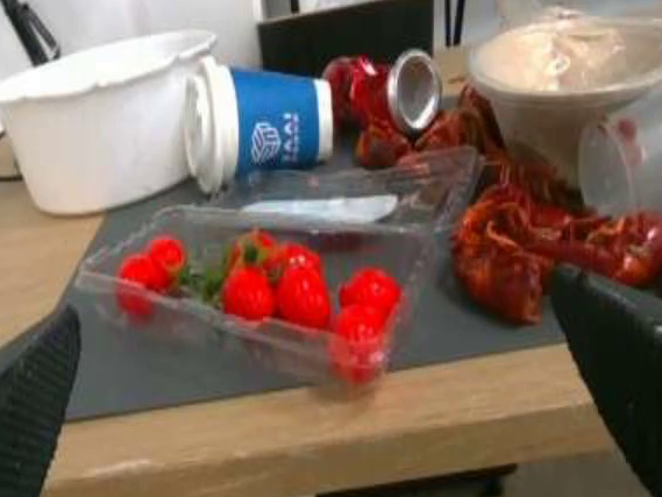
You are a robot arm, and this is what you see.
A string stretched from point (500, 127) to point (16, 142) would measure 39.5 cm.
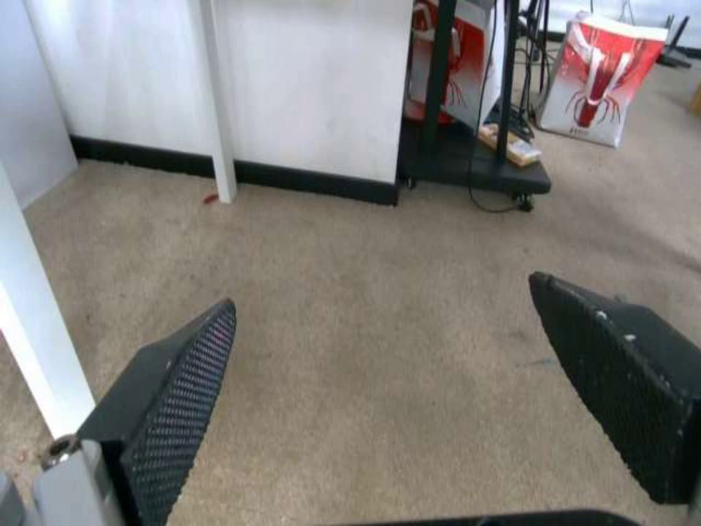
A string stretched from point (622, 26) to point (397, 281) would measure 115.7 cm.
